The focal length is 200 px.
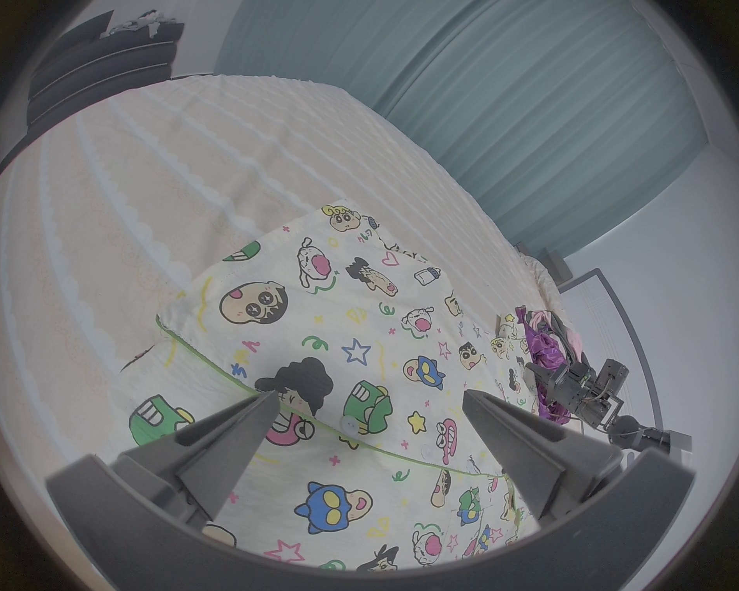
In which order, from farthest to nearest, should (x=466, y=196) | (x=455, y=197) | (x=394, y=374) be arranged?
(x=466, y=196)
(x=455, y=197)
(x=394, y=374)

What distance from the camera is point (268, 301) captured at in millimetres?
151

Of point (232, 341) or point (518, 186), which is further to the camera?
point (518, 186)

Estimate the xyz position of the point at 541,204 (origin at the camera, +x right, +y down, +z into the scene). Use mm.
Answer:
(1174, -625, 1050)

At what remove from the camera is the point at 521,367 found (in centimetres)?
34.8

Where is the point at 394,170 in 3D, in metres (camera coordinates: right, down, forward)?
(0.064, -0.315, 0.462)

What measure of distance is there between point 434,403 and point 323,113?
2.272 feet

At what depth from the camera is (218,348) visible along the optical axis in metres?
0.12

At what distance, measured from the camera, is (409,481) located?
13.8 centimetres

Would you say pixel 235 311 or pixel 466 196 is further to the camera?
pixel 466 196

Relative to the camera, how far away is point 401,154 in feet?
1.94

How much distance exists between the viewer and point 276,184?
0.22m

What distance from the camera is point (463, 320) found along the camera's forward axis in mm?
307

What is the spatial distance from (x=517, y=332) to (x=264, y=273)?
1.665ft

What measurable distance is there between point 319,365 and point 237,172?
23.4 cm

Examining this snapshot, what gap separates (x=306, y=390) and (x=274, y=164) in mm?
276

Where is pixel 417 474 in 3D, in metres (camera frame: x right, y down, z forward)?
(0.044, 0.164, 0.145)

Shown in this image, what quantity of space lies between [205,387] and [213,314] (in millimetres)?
50

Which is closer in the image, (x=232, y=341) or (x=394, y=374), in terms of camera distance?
(x=232, y=341)

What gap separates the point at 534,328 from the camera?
0.54m

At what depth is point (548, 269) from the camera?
1.27 meters

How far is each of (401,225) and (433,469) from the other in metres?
0.34

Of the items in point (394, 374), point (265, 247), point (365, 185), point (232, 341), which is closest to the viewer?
point (232, 341)
